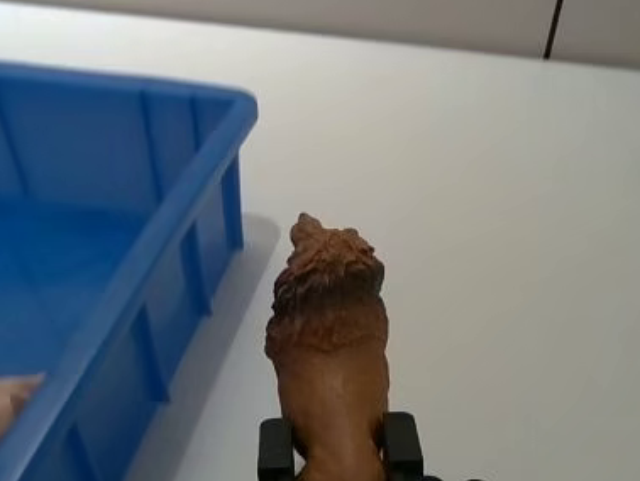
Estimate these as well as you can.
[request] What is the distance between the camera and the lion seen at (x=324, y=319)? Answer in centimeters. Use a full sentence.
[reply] Along the camera's viewing axis, the lion seen at (x=324, y=319) is 16cm out.
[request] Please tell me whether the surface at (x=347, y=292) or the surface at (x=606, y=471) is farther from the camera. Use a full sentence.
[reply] Between the surface at (x=347, y=292) and the surface at (x=606, y=471), the object deeper in the scene is the surface at (x=606, y=471).
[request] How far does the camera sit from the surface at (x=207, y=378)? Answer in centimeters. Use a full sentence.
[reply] Measured from the camera, the surface at (x=207, y=378) is 26cm away.
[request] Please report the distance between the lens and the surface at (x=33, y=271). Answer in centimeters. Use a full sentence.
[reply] Along the camera's viewing axis, the surface at (x=33, y=271) is 30cm out.
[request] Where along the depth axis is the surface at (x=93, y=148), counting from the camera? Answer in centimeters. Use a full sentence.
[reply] The surface at (x=93, y=148) appears at a camera distance of 31cm.
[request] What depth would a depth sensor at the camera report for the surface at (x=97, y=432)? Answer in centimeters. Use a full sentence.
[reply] From where the picture was taken, the surface at (x=97, y=432) is about 19cm away.
